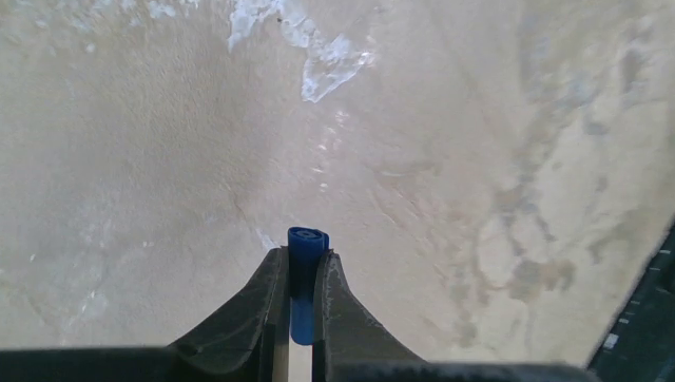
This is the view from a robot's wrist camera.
Give the depth of the surface at (136, 231) relative to the camera. Answer in inches. Roughly is fine.
Answer:
about 7 inches
Estimate depth: the surface at (554, 37). Answer in inches. Roughly is fine.
Answer:
about 9 inches
Please estimate how far the surface at (554, 37) lies from the surface at (507, 323). Answer in inches. Roughly is fine.
Answer:
about 6 inches
Need to know the nearer one: the surface at (507, 323) or the surface at (53, 240).
Answer:
the surface at (53, 240)
How far off is the surface at (119, 14) from the surface at (136, 231) (inches)? Roughly is fine.
Answer:
about 3 inches
I'd like to know the distance between the surface at (81, 86) and the surface at (650, 317). Answer in inches. Roughly is fine.
Answer:
about 14 inches
How far away does the surface at (81, 86) sit from the point where this was shot (inches)? Roughly is fine.
Answer:
about 6 inches
Of the two, the surface at (119, 14) and the surface at (650, 317), which one is farther back?
Answer:
the surface at (650, 317)
